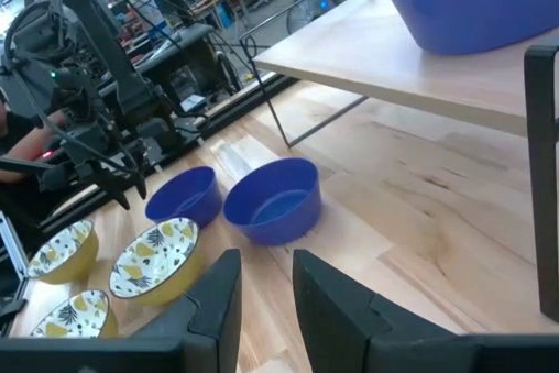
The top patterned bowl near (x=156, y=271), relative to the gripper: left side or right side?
Left, I think.

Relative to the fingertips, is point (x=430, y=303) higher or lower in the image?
Point (x=430, y=303) is lower in the image.

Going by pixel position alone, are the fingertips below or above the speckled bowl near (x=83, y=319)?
In the image, the fingertips are above the speckled bowl near (x=83, y=319).

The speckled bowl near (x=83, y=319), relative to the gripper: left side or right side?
Left, I think.

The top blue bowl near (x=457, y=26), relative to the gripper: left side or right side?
Right, I think.

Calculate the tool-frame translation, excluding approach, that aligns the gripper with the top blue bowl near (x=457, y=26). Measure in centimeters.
The gripper should go 11.8 cm to the right and 7.8 cm up.

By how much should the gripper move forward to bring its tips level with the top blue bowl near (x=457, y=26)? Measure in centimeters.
About 12.9 cm along the axis.

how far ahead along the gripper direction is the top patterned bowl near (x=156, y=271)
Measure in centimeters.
Looks like 29.7 cm.

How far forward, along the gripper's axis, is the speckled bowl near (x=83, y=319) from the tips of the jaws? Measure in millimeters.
Still 244 mm.

